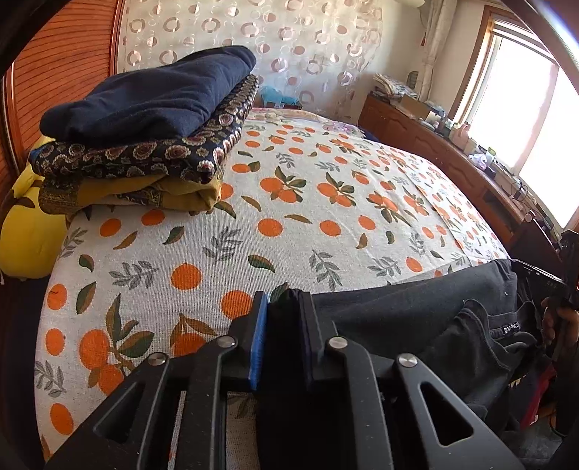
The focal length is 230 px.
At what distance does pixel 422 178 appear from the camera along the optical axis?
38.1 cm

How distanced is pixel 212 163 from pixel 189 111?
6.1 centimetres

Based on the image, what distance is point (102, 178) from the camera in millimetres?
124

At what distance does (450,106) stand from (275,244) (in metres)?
2.24

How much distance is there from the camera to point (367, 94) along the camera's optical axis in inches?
74.53

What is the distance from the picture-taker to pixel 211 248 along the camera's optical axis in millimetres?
160

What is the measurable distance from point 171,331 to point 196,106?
168 mm

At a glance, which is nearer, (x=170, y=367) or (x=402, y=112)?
(x=170, y=367)

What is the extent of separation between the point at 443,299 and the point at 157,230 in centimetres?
25.3

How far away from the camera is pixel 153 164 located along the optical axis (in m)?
0.12

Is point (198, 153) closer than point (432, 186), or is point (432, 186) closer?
point (198, 153)

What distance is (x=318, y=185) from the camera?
0.823ft

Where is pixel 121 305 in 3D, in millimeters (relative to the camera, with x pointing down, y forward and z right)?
(44, 110, -107)

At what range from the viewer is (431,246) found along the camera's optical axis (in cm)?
23.3

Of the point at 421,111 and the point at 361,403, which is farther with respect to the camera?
the point at 421,111

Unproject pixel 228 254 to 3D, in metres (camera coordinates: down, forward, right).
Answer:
(0.014, 0.161, -0.044)

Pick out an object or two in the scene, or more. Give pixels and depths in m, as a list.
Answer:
- orange-print cover (308, 202): 0.224 m
- black T-shirt (412, 313): 0.150 m

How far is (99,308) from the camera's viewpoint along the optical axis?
0.333ft
